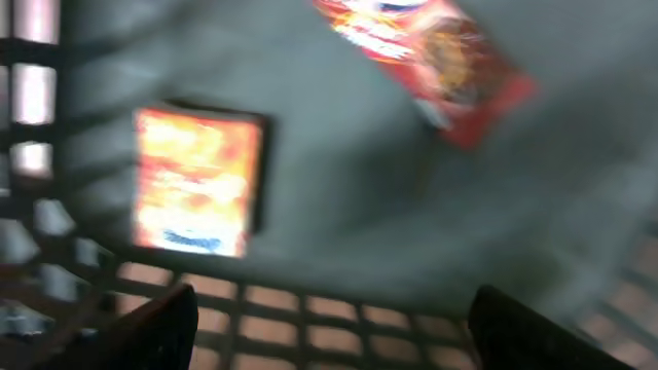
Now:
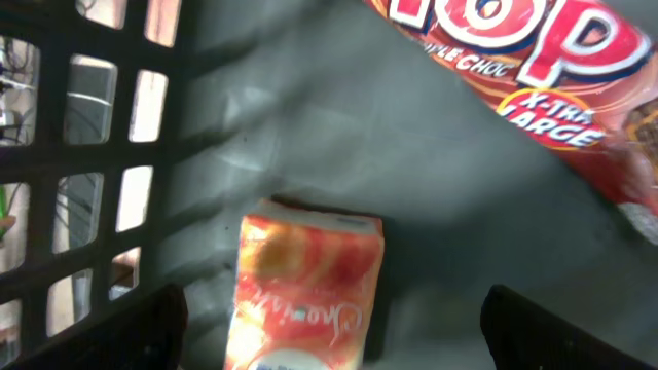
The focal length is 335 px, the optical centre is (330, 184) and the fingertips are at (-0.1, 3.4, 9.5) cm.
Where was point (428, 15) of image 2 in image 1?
out of view
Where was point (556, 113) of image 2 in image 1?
[379, 33]
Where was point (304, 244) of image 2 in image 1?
[194, 129]
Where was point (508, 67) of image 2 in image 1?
out of view
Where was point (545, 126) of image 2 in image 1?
[372, 43]
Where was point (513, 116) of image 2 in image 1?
[351, 35]
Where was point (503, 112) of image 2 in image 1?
[344, 32]
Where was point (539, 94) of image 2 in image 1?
[367, 17]
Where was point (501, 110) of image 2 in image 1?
[342, 30]
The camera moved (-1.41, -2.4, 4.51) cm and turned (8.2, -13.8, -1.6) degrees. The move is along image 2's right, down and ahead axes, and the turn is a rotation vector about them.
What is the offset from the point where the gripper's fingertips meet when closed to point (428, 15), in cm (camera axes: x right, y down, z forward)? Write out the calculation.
Match in image 1: out of view, so can't triangulate
Estimated depth ≈ 10.8 cm
Right of the camera = (x - centre x) × depth / focal length = (428 - 330) × 10.8 / 335 = 3.2 cm
Down from the camera = (y - centre y) × depth / focal length = (15 - 184) × 10.8 / 335 = -5.4 cm
From the fingertips = (right, down, depth) - fingertips = (3.2, -5.4, 10.8) - (-0.1, 3.4, 9.5) = (3.3, -8.8, 1.3) cm
Between the fingers? no
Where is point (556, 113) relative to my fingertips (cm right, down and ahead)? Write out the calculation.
Match in image 1: (379, 33)
Lens distortion: small
Corrected for the turn = (379, 33) rotated by (-8.2, 13.8, 1.6) degrees = (465, 82)
Disparity in x = 465 - 556 = -91 px
Pixels from centre = 465 - 330 = 135 px
Depth = (focal length × move right - pixels from centre × move ahead) / disparity = (335 × (-1.41) - 135 × 4.51) / (-91) = (-472.35 - 608.85) / (-91) = -1081.2 / (-91) = 11.9 cm
Right of the camera = (x - centre x) × depth / focal length = (556 - 330) × 11.9 / 335 = 8.0 cm
Down from the camera = (y - centre y) × depth / focal length = (113 - 184) × 11.9 / 335 = -2.5 cm
From the fingertips = (right, down, depth) - fingertips = (8.0, -2.5, 11.9) - (-0.1, 3.4, 9.5) = (8.1, -5.9, 2.4) cm
Between the fingers? no
